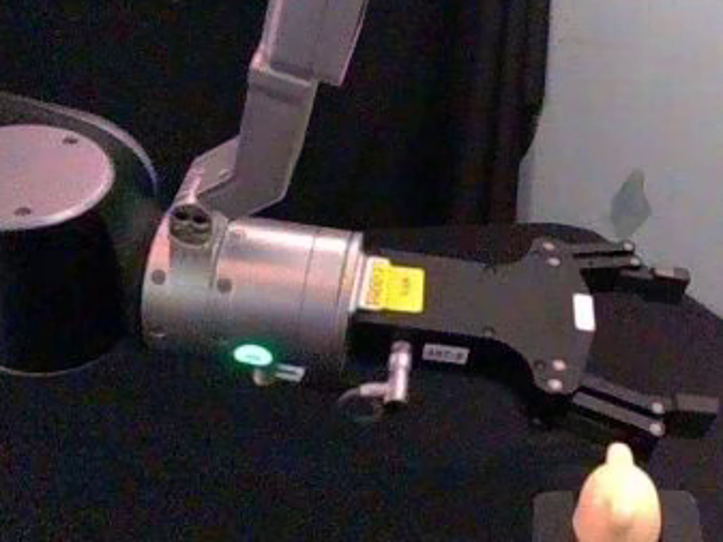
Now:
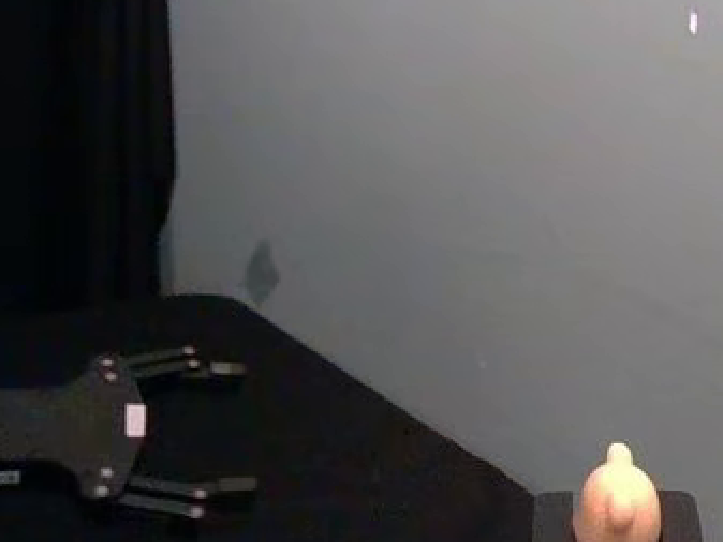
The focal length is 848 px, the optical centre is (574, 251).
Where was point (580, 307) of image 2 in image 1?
out of view
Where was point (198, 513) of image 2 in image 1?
[658, 429]
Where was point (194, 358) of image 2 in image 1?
[634, 256]
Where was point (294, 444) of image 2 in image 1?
[679, 383]
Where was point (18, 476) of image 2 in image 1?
[466, 355]
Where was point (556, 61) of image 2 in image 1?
out of view
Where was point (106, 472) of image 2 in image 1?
[559, 365]
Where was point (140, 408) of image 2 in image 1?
[588, 300]
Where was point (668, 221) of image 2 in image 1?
out of view
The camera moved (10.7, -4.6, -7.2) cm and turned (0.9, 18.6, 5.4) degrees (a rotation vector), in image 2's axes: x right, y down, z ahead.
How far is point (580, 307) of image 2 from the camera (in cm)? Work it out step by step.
In image 1: out of view, so can't triangulate
Depth ~ 58.6 cm
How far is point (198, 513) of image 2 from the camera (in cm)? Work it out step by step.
In image 1: (658, 429)
Lens distortion: small
Corrected for the turn = (658, 429) rotated by (-0.9, -18.6, -5.4) degrees = (397, 451)
Shift in x = 397 - 198 = 199 px
Pixels from centre = 397 - 574 = -177 px
Depth = (focal length * move right - pixels from centre * move ahead) / shift = (848 * 10.7 - (-177) * (-7.2)) / 199 = (9073.6 - 1274.4) / 199 = 7799.2 / 199 = 39.2 cm
